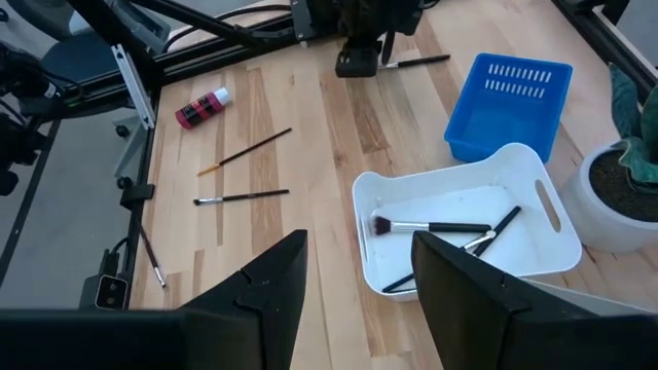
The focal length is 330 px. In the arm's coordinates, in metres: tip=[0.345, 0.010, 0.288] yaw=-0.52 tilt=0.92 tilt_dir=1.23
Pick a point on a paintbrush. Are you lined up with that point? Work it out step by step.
Paintbrush: pixel (385, 226)
Spot straight below the gripper: (402, 343)
Gap right in the image: about -0.006 m
Gap up in the image: about 0.130 m
Image right, in the arm's axes = (cos(yaw), sin(yaw)) = (cos(-0.52), sin(-0.52)) = (0.868, -0.497)
Image up, in the arm's axes = (-sin(yaw), cos(yaw)) = (0.497, 0.868)
Move = gap right * image right + gap up * image up = -0.006 * (0.868, -0.497) + 0.130 * (0.497, 0.868) = (0.059, 0.116) m
Goal = tip + move = (0.345, 0.010) + (0.059, 0.116) = (0.404, 0.126) m
Distance to move = sqrt(0.059^2 + 0.116^2) = 0.130 m
Lined up (within 0.02 m)? 0.130 >= 0.02, so no
